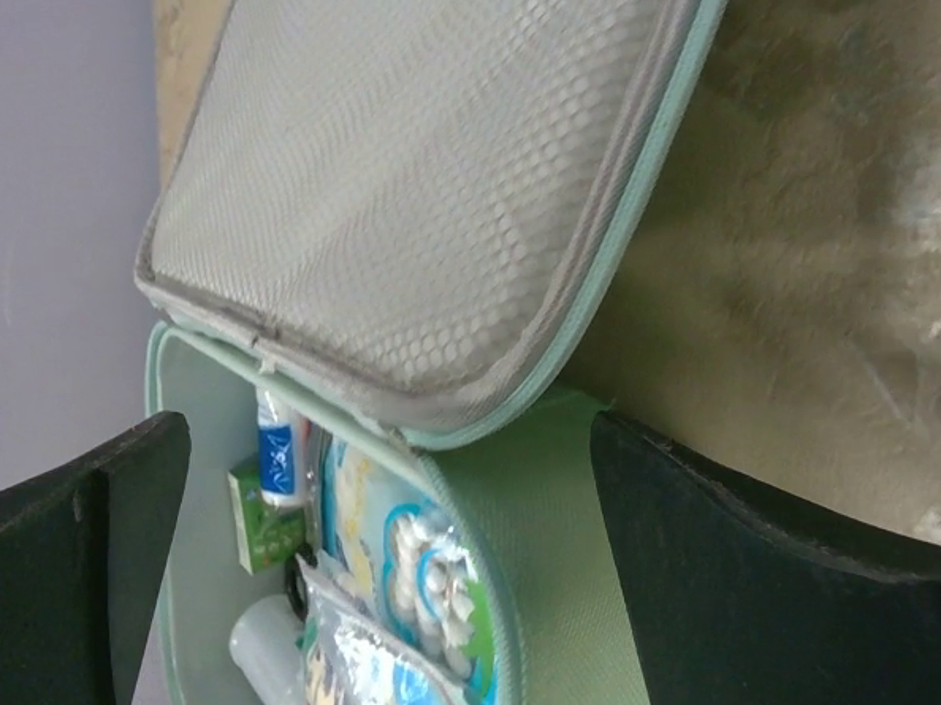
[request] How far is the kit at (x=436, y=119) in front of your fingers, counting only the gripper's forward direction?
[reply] Approx. 7.5 cm.
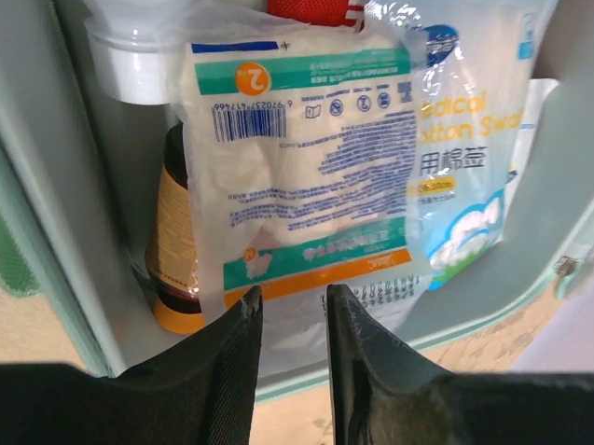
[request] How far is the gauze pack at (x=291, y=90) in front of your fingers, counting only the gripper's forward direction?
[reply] Approx. 3.0 cm.
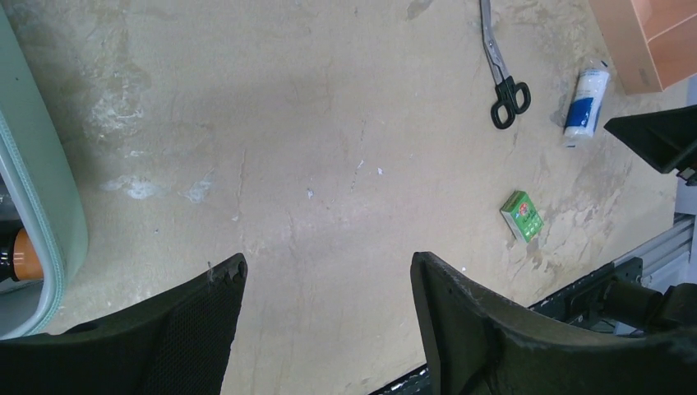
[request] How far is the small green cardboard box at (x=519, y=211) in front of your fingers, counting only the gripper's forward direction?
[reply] Approx. 18.4 cm.
